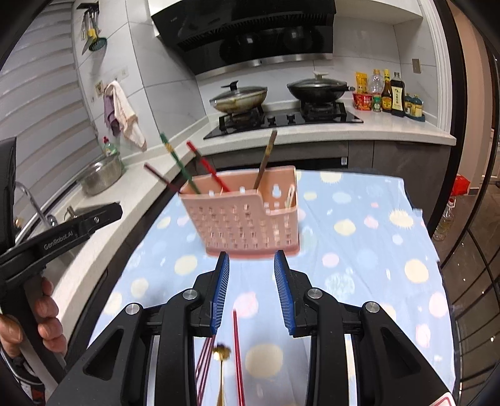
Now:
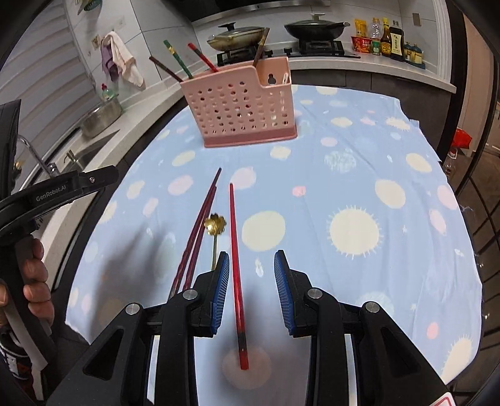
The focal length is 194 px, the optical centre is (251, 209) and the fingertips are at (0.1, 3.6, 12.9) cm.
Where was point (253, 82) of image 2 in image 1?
[257, 207]
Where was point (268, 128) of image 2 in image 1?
[271, 247]
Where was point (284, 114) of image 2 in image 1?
[288, 234]
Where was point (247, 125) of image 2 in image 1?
[250, 243]
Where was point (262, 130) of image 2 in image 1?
[265, 249]
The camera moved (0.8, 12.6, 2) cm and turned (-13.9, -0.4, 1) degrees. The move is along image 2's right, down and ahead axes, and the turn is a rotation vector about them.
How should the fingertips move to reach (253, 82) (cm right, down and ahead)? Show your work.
Same point in image 1: (257, 207)
Lens distortion: too large to triangulate
Depth ≈ 25.2 cm
Right of the camera ≈ 0.3 cm
Down from the camera ≈ -19.7 cm
Offset = (right, down, depth) − fingertips = (0.3, -19.7, 25.2) − (0.1, 3.6, 12.9) = (0.2, -23.3, 12.3) cm
Between the fingers? no
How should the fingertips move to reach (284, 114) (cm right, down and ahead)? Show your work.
Same point in image 1: (288, 234)
Lens distortion: too large to triangulate
Depth ≈ 30.0 cm
Right of the camera ≈ 5.7 cm
Down from the camera ≈ -16.4 cm
Offset = (right, down, depth) − fingertips = (5.7, -16.4, 30.0) − (0.1, 3.6, 12.9) = (5.6, -20.0, 17.1) cm
Between the fingers? no
